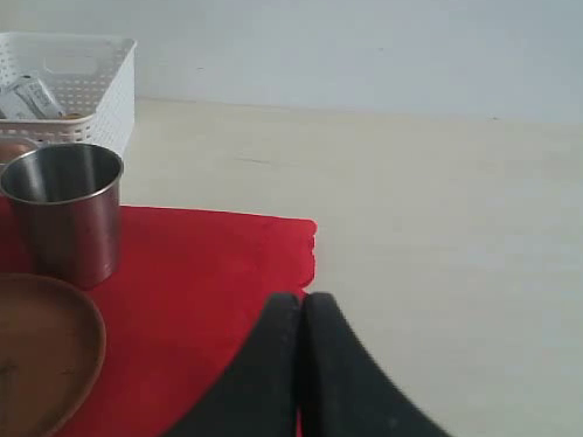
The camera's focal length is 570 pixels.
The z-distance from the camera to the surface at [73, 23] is 0.644 meters.
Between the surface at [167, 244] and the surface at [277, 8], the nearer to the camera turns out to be the surface at [167, 244].
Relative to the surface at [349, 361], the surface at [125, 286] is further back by 0.309 meters.
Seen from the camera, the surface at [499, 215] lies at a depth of 0.517 meters.
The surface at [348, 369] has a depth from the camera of 0.088 meters.
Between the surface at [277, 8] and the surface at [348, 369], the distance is 0.586 meters.
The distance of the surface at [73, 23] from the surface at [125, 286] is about 0.386 meters.
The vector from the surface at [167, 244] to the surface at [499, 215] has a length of 0.292 meters.
